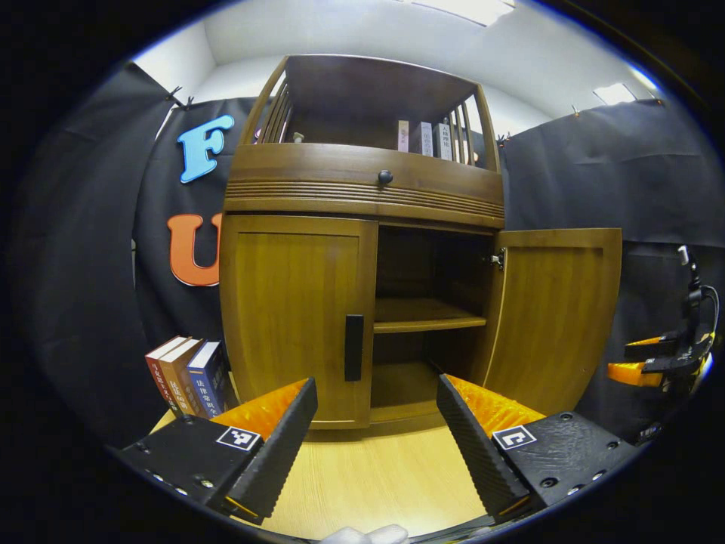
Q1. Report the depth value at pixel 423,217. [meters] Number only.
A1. 0.409

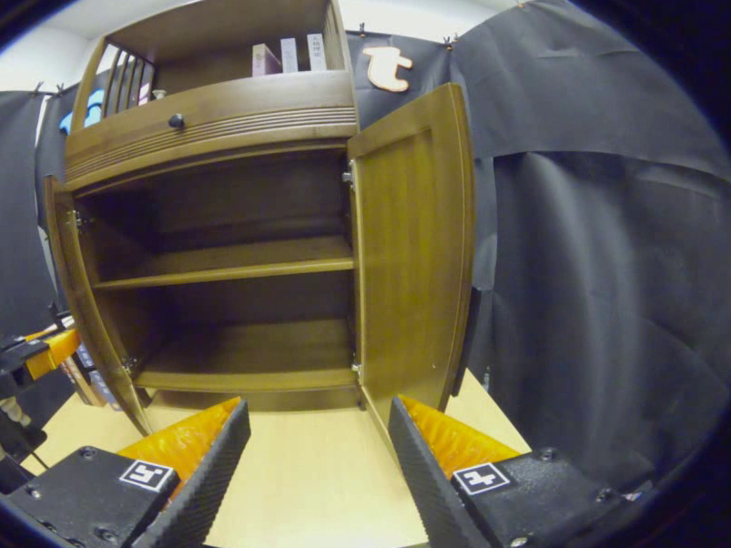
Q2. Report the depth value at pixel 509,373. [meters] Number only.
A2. 0.967

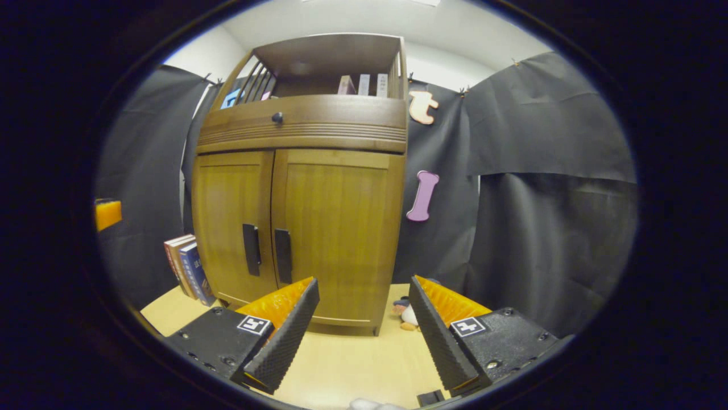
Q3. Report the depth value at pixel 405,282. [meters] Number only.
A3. 1.035

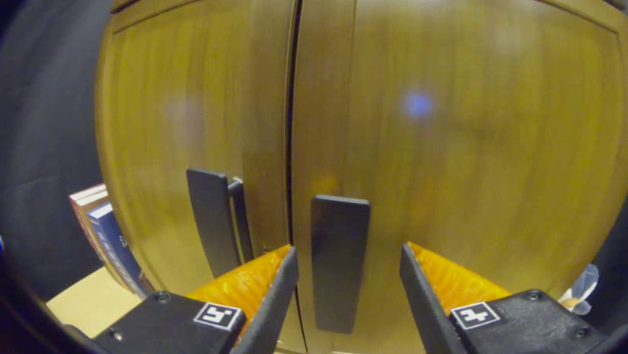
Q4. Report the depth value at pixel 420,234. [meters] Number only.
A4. 0.148

